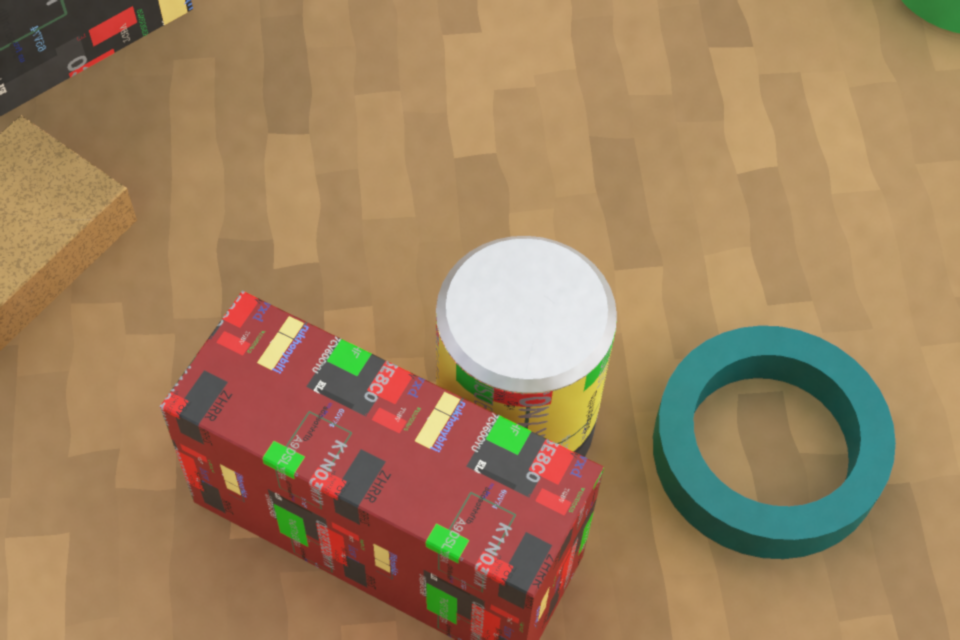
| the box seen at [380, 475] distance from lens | 591 millimeters |
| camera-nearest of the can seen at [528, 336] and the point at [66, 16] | the can seen at [528, 336] |
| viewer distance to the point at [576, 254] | 632 millimeters |
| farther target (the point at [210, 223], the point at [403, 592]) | the point at [210, 223] |
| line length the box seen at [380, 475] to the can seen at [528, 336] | 82 millimeters |
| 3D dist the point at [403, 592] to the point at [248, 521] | 80 millimeters |
